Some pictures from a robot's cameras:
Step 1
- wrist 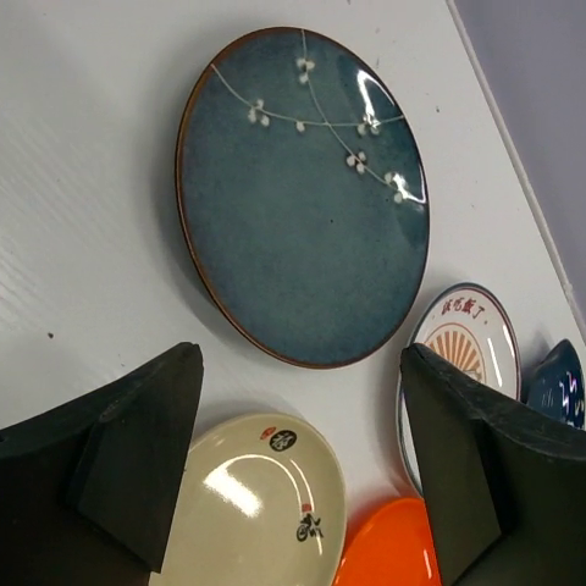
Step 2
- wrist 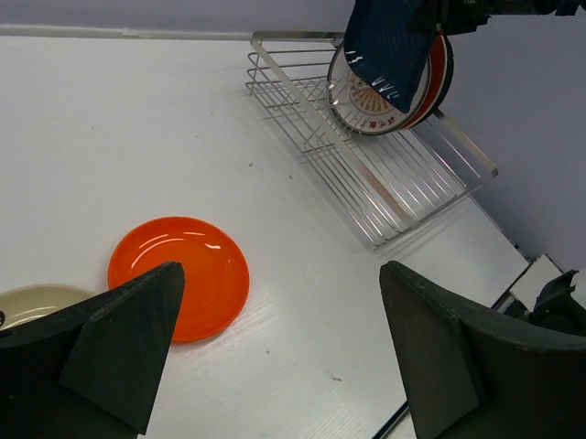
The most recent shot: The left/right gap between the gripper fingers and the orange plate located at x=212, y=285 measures nine centimetres to the left.
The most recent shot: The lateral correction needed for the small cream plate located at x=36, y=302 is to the left.
